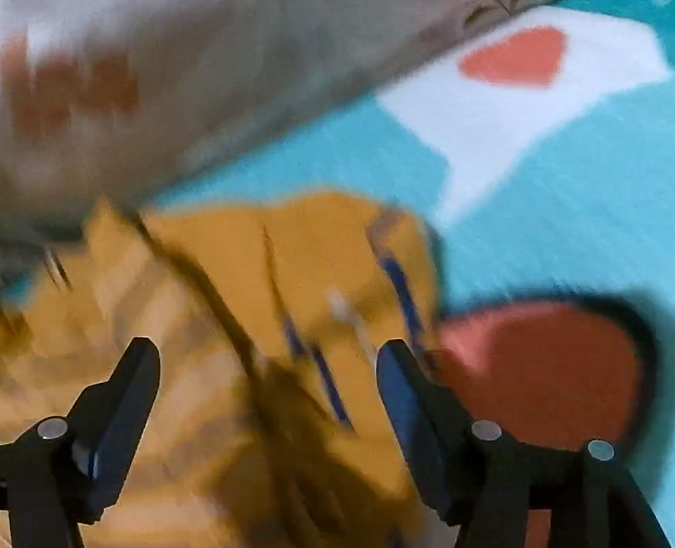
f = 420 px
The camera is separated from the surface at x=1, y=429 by 229 mm.
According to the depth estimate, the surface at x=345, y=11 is 163 mm from the camera.
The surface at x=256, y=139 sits 234 mm from the camera.
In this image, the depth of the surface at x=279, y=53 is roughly 177 mm.
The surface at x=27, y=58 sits 131 mm from the camera.
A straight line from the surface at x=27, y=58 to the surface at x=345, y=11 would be 149 mm long.
